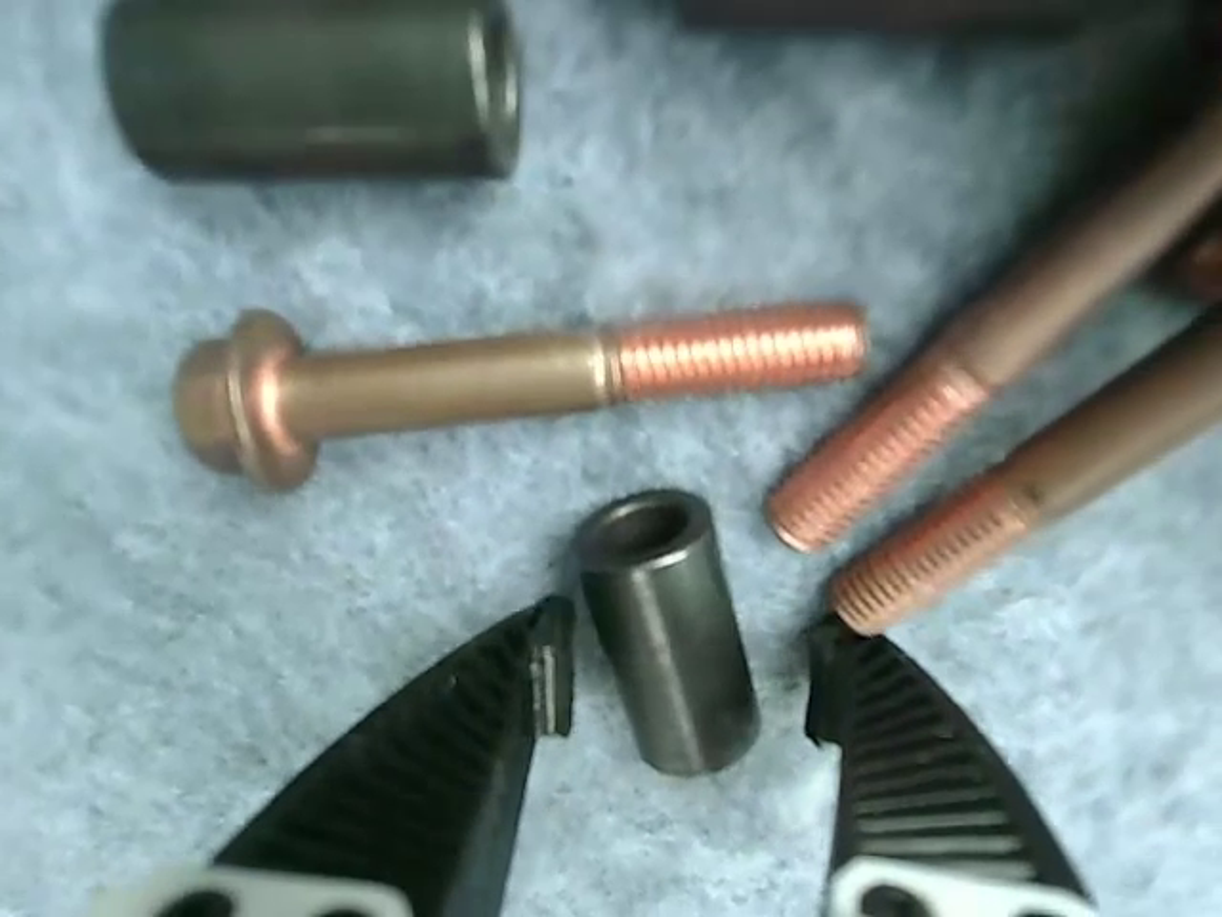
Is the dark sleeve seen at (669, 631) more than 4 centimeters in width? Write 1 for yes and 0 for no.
0

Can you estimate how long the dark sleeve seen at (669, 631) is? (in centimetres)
Looks like 3.8 centimeters.

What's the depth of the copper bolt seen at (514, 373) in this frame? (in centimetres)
It's about 9.5 centimeters away.

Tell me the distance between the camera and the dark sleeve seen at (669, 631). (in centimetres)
The camera is 10.4 centimeters from the dark sleeve seen at (669, 631).

